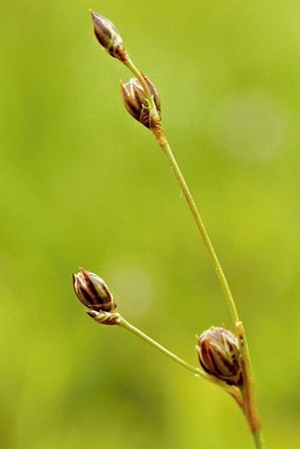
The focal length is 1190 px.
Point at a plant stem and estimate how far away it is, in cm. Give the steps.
Location: (217, 267)
Edges: (130, 61), (262, 447)
Size in the image = sqrt((262 - 130)^2 + (447 - 61)^2) = 408 px
Physical size ≈ 1.8 cm
Depth = focal length * physical size / size in the image = 1190 * 1.8 / 408 = 5.2 cm
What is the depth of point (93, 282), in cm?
5.5
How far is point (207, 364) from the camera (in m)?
0.053
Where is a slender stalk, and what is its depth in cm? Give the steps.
Location: (188, 196)
Edges: (130, 61), (238, 320)
Size in the image = sqrt((238 - 130)^2 + (320 - 61)^2) = 281 px
Physical size ≈ 1.2 cm
Depth = focal length * physical size / size in the image = 1190 * 1.2 / 281 = 5.1 cm
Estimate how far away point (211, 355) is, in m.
0.053
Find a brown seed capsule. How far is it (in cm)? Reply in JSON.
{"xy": [221, 355], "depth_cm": 5.3}
